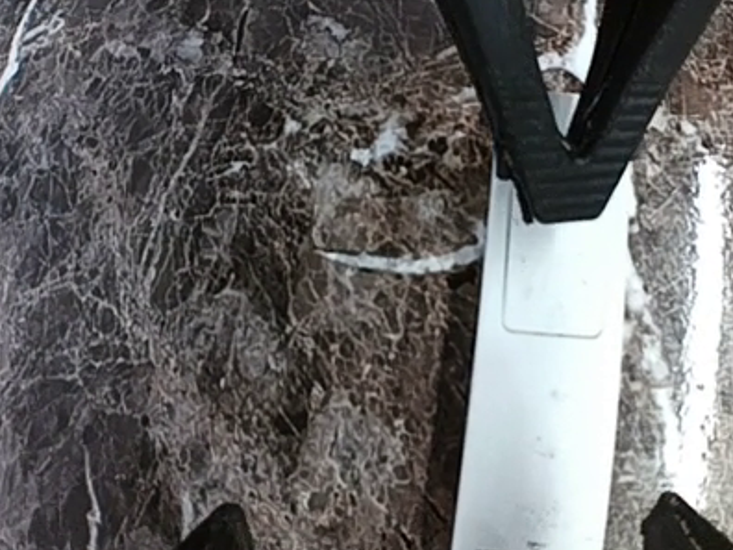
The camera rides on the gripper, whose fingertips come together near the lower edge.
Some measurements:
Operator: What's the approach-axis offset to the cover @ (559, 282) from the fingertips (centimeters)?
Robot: 6.6
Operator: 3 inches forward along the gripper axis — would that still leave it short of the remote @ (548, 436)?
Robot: No
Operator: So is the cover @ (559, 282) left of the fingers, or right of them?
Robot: right
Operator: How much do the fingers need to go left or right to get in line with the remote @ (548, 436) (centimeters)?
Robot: right by 2.3
